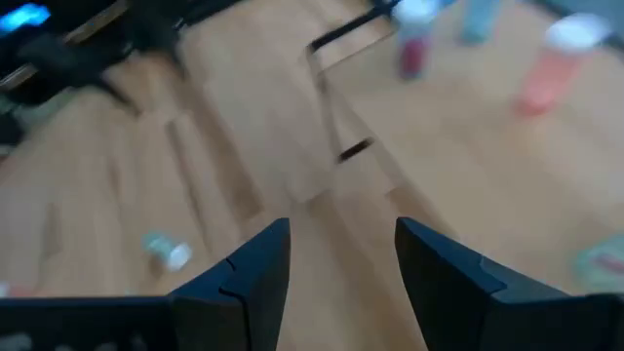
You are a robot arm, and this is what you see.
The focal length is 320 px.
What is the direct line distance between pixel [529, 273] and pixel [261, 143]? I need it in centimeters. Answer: Approx. 35.4 centimeters.
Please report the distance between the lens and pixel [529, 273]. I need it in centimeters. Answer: Approx. 18.3 centimeters.
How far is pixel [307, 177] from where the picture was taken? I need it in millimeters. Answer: Approx. 413 millimeters.
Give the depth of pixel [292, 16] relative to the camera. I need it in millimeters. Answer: Approx. 585 millimeters.
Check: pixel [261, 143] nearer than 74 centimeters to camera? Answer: Yep.
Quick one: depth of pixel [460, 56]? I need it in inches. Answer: Approx. 10.9 inches.
